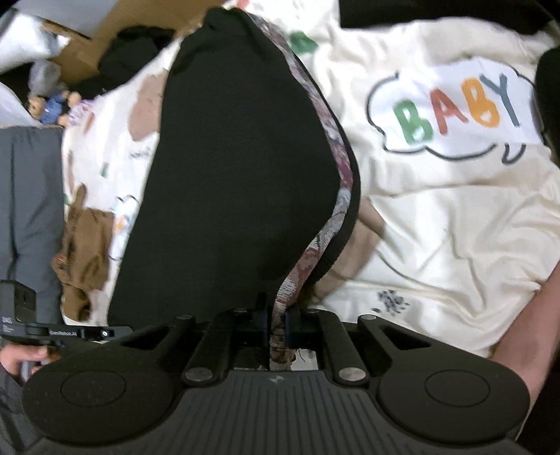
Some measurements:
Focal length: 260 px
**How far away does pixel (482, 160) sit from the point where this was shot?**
Approx. 14.6 cm

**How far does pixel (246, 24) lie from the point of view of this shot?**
Approx. 26.6 cm

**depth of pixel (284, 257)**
Approx. 22.5 cm

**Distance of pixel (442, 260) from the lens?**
Approx. 16.5 cm

